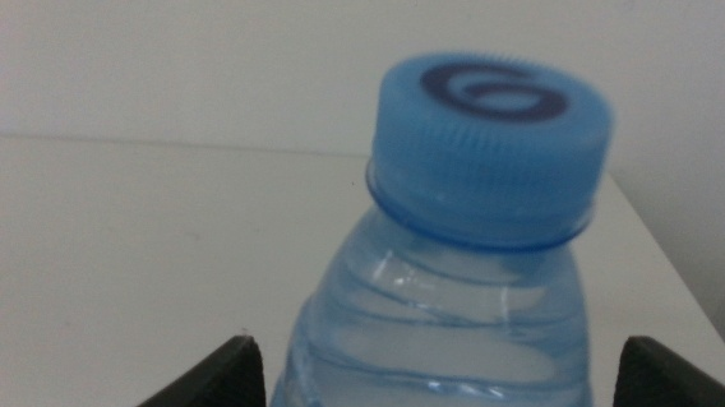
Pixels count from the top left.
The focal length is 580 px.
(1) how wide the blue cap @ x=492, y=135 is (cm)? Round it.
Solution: Approx. 16 centimetres
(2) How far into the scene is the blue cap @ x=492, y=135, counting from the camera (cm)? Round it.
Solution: Approx. 37 centimetres
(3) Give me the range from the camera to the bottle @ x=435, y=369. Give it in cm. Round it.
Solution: Approx. 24 centimetres
